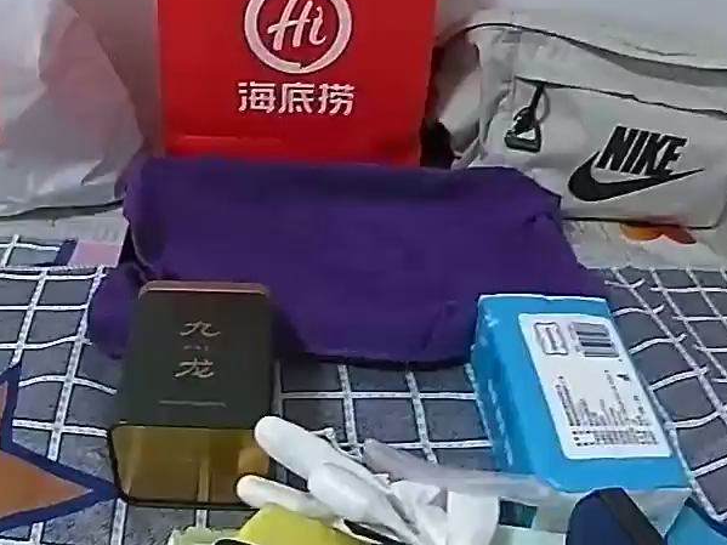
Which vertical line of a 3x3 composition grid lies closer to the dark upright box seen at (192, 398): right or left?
Left
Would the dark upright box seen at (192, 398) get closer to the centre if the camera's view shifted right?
No
